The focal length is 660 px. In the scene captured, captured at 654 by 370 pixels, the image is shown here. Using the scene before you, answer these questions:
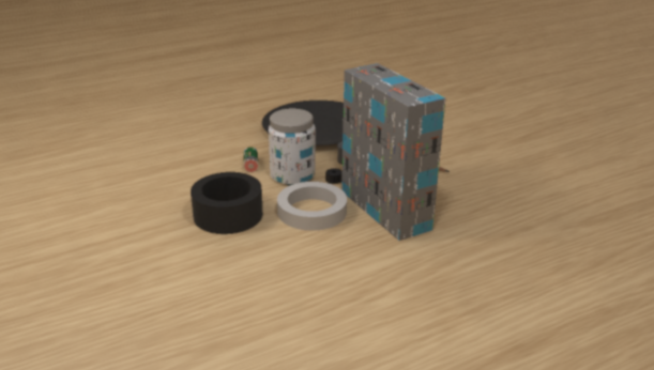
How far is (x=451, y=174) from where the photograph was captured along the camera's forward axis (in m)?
1.147

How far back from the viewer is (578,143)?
1.256 m

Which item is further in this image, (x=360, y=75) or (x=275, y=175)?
(x=275, y=175)

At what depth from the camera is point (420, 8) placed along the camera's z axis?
2124mm

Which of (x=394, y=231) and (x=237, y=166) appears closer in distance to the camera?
(x=394, y=231)

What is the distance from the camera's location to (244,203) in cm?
96.5

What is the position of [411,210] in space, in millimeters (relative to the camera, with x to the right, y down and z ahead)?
(120, 36, 953)

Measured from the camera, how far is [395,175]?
93.4 centimetres

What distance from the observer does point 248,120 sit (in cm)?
134.8

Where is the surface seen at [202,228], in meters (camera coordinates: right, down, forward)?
(-0.186, 0.065, 0.986)

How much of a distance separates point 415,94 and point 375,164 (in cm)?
12.8

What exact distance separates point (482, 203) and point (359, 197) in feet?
0.639

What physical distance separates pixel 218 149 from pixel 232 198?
8.00 inches

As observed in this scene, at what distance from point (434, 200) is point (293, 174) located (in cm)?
24.7

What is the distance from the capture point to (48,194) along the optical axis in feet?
3.538

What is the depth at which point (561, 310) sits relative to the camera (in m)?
0.840

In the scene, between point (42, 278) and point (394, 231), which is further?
point (394, 231)
